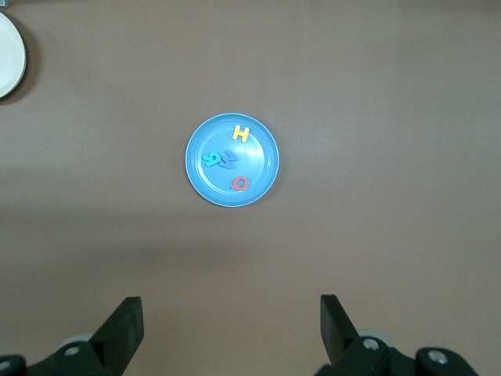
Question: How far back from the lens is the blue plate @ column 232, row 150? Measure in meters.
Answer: 0.656 m

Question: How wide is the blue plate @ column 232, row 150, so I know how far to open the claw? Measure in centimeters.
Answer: 19.7 cm

